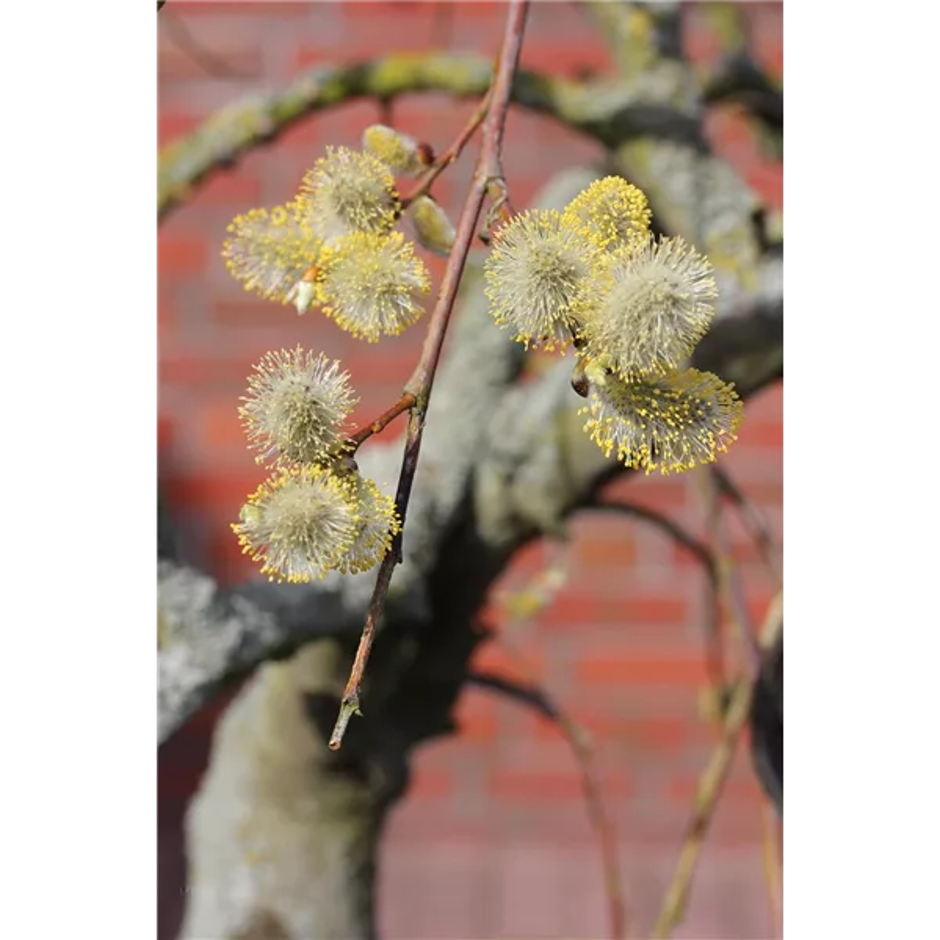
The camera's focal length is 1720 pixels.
What's the range from the camera to the twig near <713, 787>?
1. 96 cm 2. 171 cm
1
How much distance lies between the willow tree branch near <386, 86> and the twig near <713, 787>, point to point?
1. 85 cm 2. 164 cm 3. 44 cm 4. 23 cm
3
So how far away from us is the willow tree branch near <386, 86> in this picture?
1. 63 cm 2. 41 cm 3. 99 cm 4. 26 cm
3
